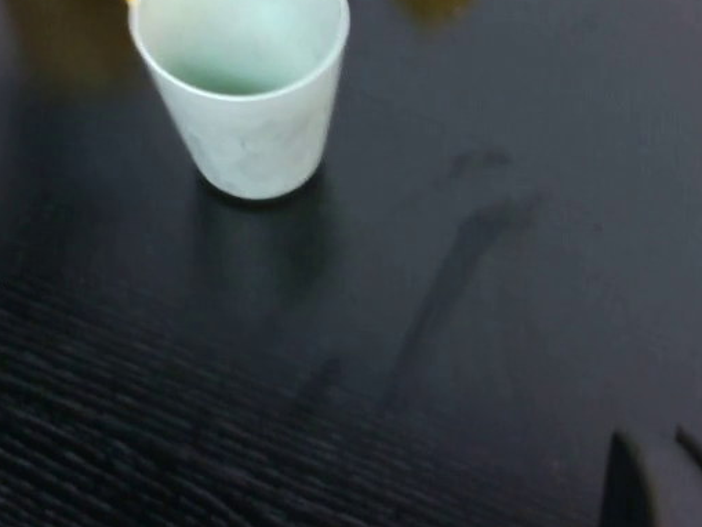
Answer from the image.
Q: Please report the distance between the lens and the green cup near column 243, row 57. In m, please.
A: 0.366
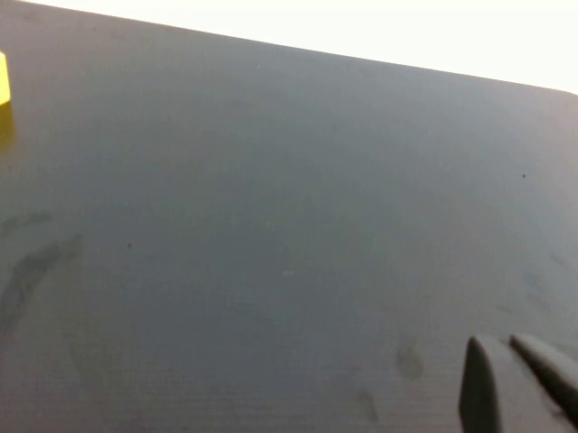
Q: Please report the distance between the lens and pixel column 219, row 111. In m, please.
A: 0.434
